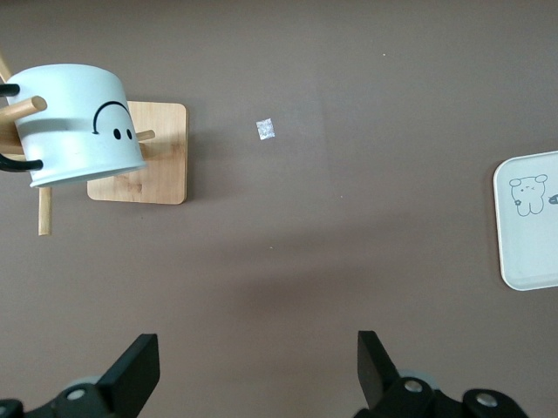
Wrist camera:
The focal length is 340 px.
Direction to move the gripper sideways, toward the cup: left.
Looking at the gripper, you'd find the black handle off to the left in this shot.
